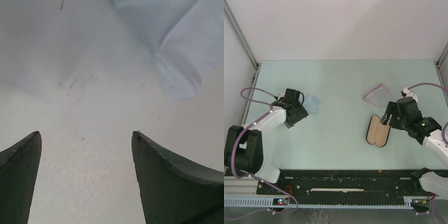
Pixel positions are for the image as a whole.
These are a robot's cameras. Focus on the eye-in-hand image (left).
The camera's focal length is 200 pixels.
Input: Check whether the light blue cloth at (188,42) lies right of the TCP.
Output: Yes.
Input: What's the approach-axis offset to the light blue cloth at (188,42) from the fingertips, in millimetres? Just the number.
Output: 73
